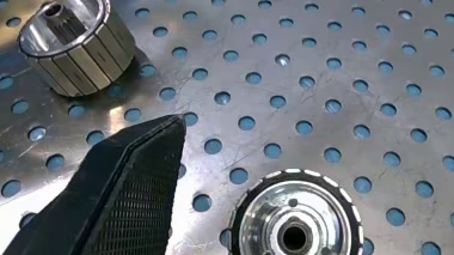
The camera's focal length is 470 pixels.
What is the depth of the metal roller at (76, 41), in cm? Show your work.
True size ≈ 3.8 cm
Edges: (49, 1), (106, 87)
Size in the image = √((106 − 49)² + (87 − 1)²) = 103 px
Depth = focal length × true size ÷ size in the image = 470 × 3.8 ÷ 103 = 17.3 cm
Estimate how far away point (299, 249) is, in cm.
12.4
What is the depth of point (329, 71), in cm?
19.4
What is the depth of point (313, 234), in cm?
12.6
